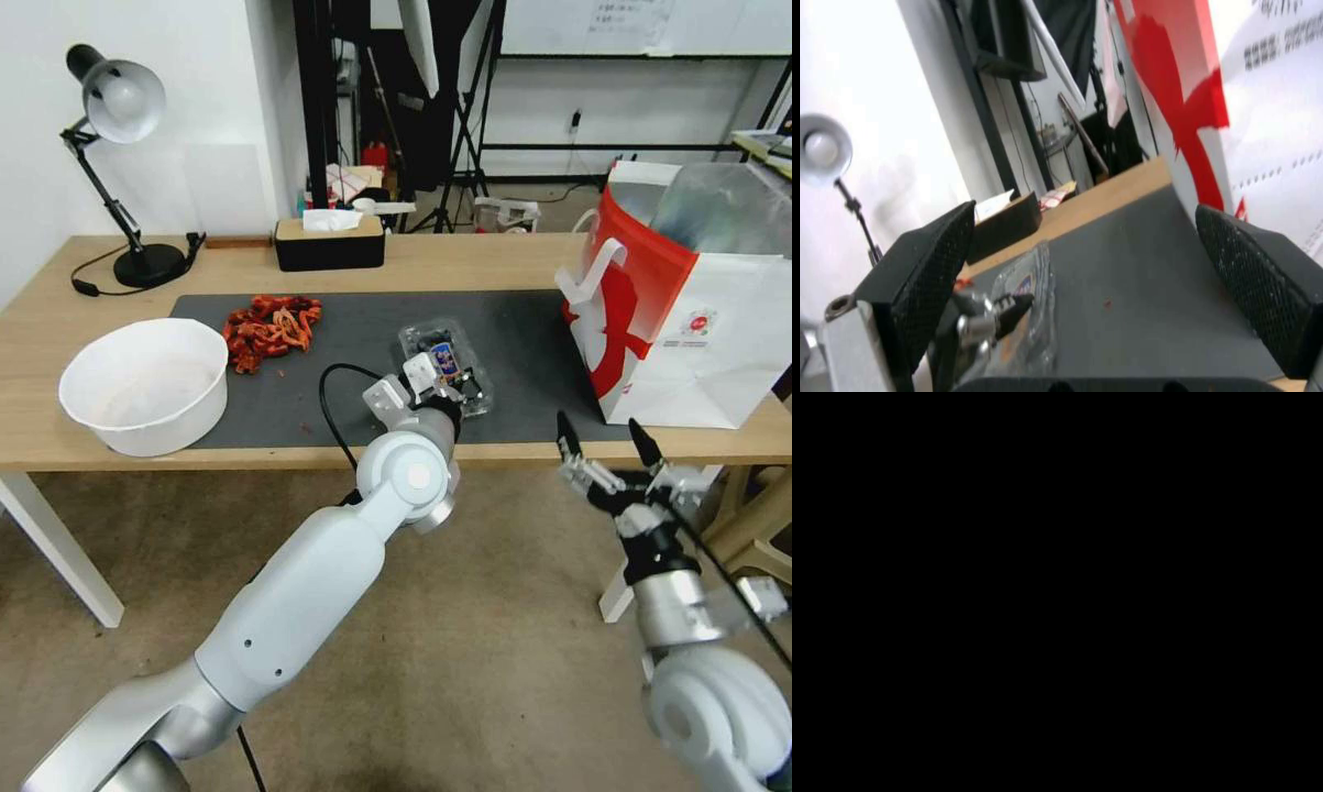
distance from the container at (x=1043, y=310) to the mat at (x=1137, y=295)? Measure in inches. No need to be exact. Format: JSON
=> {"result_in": 5}
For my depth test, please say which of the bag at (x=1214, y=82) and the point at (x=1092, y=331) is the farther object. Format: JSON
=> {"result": "point at (x=1092, y=331)"}
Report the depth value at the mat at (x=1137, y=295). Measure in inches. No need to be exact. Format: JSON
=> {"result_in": 13}
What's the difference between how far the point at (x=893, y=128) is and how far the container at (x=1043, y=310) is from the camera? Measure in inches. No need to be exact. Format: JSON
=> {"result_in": 20}
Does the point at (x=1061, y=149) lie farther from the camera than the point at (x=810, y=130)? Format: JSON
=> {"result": true}
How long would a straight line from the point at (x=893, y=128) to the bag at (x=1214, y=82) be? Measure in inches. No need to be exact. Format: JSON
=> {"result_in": 38}
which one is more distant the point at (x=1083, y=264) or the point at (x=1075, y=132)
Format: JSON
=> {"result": "point at (x=1075, y=132)"}
